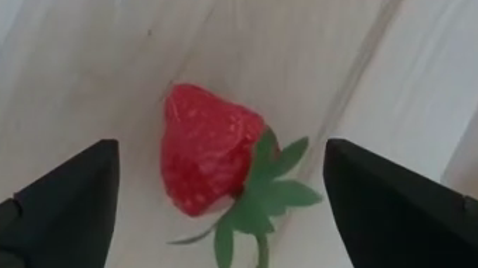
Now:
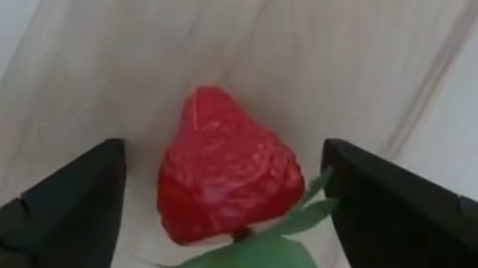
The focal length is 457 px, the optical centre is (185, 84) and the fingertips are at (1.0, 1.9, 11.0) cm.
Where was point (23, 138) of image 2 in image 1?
[4, 128]
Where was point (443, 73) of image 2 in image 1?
[364, 70]
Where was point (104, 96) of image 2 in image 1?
[76, 89]
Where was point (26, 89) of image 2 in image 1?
[6, 85]
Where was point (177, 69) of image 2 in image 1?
[140, 66]
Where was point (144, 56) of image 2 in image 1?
[110, 56]
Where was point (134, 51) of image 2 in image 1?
[102, 51]
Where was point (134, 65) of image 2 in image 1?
[102, 63]
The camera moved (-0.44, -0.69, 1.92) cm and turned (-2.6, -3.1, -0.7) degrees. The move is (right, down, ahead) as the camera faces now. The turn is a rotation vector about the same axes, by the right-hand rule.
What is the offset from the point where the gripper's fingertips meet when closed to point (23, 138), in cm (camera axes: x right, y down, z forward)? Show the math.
In image 1: (4, 128)
Lens distortion: small
With the camera's turn undone = (4, 128) rotated by (2.6, 3.1, 0.7) degrees = (32, 104)
Shift in y = 104 − 138 = -34 px
Pixels from centre = 104 − 84 = 20 px
Depth = (focal length × move down − pixels from centre × move ahead) ÷ shift = (457 × (-0.69) − 20 × 1.92) ÷ (-34) = (-315.33 − 38.4) ÷ (-34) = -353.73 ÷ (-34) = 10.4 cm
Right of the camera = (x − centre x) × depth ÷ focal length = (23 − 185) × 10.4 ÷ 457 = -3.7 cm
Down from the camera = (y − centre y) × depth ÷ focal length = (138 − 84) × 10.4 ÷ 457 = 1.2 cm
Offset = (right, down, depth) − fingertips = (-3.7, 1.2, 10.4) − (1.0, 1.9, 11.0) = (-4.7, -0.7, -0.6) cm
Between the fingers? maybe
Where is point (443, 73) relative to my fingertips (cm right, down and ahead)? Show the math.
In image 1: (364, 70)
Lens distortion: small
With the camera's turn undone = (364, 70) rotated by (2.6, 3.1, 0.7) degrees = (394, 51)
Shift in x = 394 − 443 = -49 px
Pixels from centre = 394 − 185 = 209 px
Depth = (focal length × move right − pixels from centre × move ahead) ÷ shift = (457 × (-0.44) − 209 × 1.92) ÷ (-49) = (-201.08 − 401.28) ÷ (-49) = -602.36 ÷ (-49) = 12.3 cm
Right of the camera = (x − centre x) × depth ÷ focal length = (443 − 185) × 12.3 ÷ 457 = 6.9 cm
Down from the camera = (y − centre y) × depth ÷ focal length = (73 − 84) × 12.3 ÷ 457 = -0.3 cm
Offset = (right, down, depth) − fingertips = (6.9, -0.3, 12.3) − (1.0, 1.9, 11.0) = (5.9, -2.2, 1.3) cm
Between the fingers? no
